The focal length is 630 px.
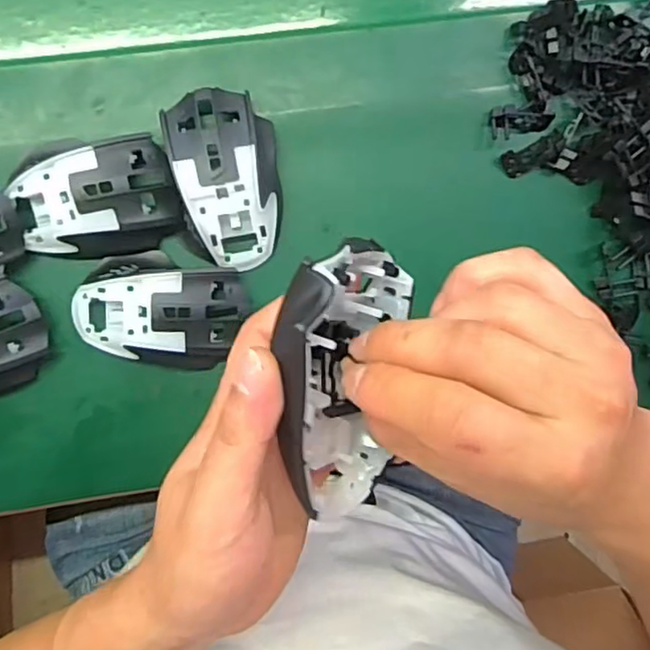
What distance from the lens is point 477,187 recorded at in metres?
0.448

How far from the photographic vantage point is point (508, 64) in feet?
1.438

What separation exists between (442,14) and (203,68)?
16.8cm

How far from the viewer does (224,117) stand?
0.406m

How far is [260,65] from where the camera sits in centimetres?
42.5

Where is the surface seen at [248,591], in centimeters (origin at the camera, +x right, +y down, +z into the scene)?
(-3.1, 11.0, 25.8)

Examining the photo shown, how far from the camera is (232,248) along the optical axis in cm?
42.7

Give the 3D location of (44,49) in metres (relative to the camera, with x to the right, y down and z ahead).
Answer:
(-0.187, -0.184, 0.420)

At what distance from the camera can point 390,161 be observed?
1.448 ft

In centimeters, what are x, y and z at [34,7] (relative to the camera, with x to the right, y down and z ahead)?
(-19.3, -21.1, 41.7)

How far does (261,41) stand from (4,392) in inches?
11.66

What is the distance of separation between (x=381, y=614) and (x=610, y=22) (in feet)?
1.362

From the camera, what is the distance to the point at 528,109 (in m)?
0.438

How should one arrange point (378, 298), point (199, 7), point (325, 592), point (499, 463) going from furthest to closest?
point (199, 7) > point (325, 592) > point (378, 298) > point (499, 463)

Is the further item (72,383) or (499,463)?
(72,383)

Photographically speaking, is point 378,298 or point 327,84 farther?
point 327,84

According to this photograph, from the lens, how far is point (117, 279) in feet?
1.343

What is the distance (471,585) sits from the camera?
442 millimetres

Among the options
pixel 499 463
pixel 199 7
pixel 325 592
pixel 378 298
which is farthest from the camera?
pixel 199 7

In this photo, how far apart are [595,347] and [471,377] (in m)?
0.049

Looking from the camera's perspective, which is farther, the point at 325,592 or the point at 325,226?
the point at 325,226

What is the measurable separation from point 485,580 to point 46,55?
477mm

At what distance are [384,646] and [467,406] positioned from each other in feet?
0.727
